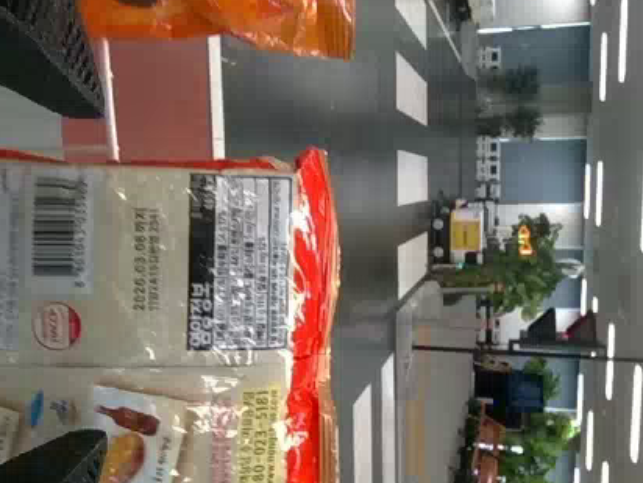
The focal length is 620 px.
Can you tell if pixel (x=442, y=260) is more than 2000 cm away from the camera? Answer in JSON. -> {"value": false}
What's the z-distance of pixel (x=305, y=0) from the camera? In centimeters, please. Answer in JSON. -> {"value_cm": 21.3}
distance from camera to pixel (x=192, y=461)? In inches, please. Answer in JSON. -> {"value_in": 7.7}
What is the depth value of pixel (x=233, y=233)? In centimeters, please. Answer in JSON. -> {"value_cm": 19.9}
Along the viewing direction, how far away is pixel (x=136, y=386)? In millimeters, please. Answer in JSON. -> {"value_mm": 191}
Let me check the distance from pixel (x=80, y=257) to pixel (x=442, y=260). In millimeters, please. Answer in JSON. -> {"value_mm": 7187}
